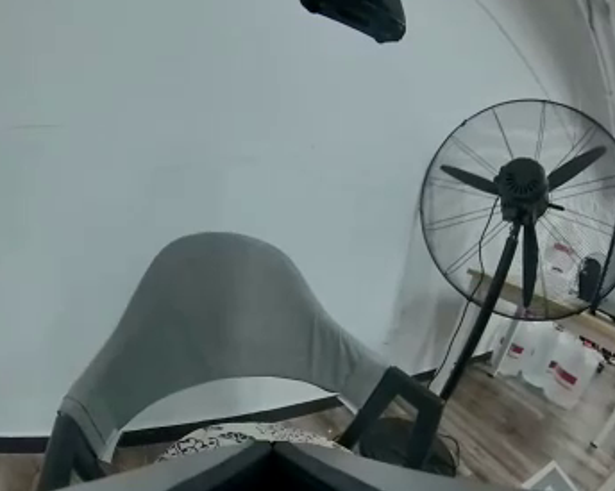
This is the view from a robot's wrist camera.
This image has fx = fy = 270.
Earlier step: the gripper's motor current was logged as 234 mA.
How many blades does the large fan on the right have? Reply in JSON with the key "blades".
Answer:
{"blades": 3}
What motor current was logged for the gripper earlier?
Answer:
The gripper's motor current was logged as 234 mA.
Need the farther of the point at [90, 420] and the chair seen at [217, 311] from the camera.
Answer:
The chair seen at [217, 311]
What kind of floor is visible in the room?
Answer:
Wood-look plank flooring
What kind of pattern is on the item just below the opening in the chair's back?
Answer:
It has a dark, irregular pattern on a white background.
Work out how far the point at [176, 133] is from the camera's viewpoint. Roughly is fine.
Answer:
653 mm
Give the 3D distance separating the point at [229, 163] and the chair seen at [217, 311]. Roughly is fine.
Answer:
465 mm
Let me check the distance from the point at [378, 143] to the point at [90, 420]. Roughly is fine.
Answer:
1081 mm
